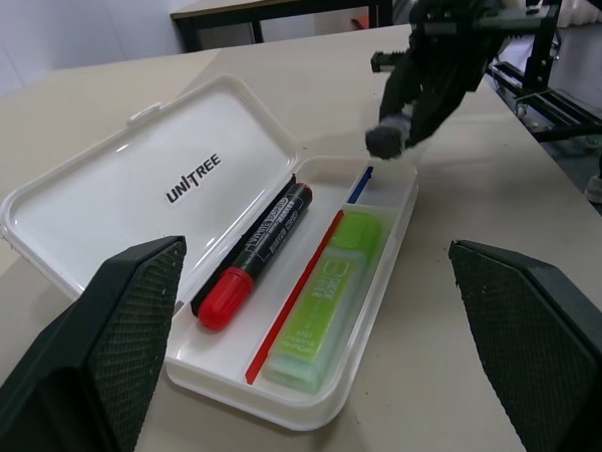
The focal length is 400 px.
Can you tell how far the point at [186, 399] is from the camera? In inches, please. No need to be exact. Approx. 7 in.
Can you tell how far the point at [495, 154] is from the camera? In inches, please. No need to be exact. Approx. 12 in.
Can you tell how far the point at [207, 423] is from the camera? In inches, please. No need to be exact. Approx. 6 in.
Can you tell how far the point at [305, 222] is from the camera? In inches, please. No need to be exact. Approx. 11 in.
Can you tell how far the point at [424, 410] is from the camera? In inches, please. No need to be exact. Approx. 6 in.
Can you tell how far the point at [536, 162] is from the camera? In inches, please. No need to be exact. Approx. 12 in.
